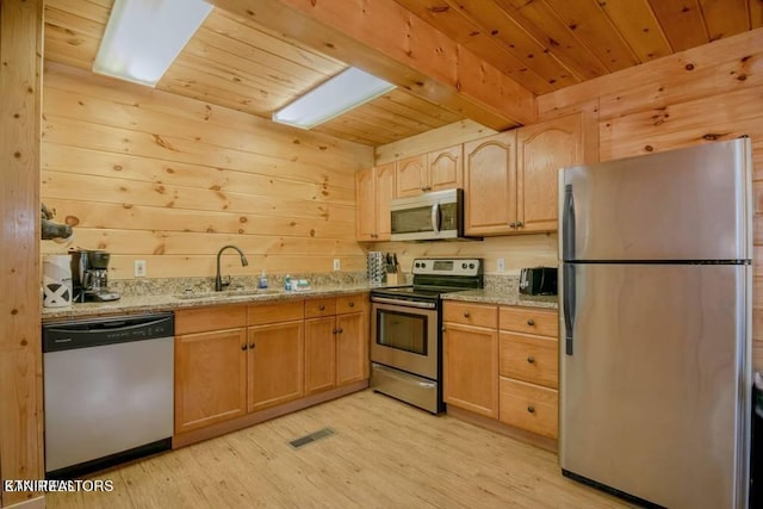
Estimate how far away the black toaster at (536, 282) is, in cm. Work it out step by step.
Edges: (519, 281), (557, 281)
True size ≈ 27.4 cm
Size in the image = 557 - 519 = 38 px
Focal length ≈ 390 px
Distance from the camera = focal length · true size / size in the image = 390 · 27.4 / 38 = 281.2 cm
